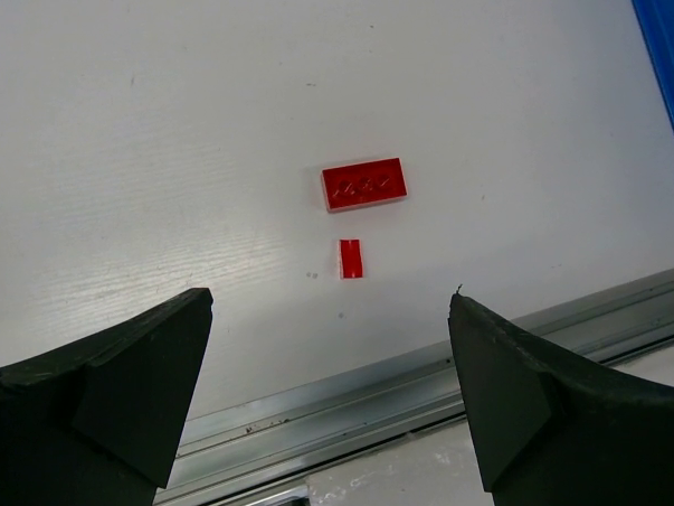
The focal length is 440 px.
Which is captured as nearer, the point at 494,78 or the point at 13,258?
the point at 13,258

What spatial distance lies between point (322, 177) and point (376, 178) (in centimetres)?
4.3

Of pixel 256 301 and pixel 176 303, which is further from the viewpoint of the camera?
pixel 256 301

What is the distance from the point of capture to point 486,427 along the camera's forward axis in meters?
0.108

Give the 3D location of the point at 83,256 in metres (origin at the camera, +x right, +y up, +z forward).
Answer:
(-0.193, -0.003, 0.335)

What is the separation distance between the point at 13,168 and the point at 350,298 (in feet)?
0.907

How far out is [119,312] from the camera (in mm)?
336

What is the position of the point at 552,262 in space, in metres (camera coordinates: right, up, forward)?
(0.193, -0.009, 0.386)

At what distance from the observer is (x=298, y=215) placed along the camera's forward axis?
359 millimetres

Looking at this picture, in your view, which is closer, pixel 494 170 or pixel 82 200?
pixel 82 200

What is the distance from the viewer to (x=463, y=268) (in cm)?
37.5

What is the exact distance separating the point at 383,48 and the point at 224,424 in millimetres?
339

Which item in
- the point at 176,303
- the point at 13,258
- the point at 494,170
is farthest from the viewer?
the point at 494,170

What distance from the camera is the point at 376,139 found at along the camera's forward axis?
37.3cm

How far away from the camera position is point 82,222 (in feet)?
1.106

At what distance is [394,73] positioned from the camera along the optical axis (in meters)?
0.380

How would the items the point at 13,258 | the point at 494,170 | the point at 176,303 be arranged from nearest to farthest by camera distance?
the point at 176,303 → the point at 13,258 → the point at 494,170

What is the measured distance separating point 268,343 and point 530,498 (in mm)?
281

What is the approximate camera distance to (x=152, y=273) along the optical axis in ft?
1.119

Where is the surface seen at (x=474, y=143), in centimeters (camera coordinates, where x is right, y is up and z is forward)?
(12.2, 9.6, 38.5)

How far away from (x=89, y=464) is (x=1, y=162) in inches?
13.52

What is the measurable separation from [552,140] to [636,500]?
1.301 feet

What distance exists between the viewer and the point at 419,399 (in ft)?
1.207
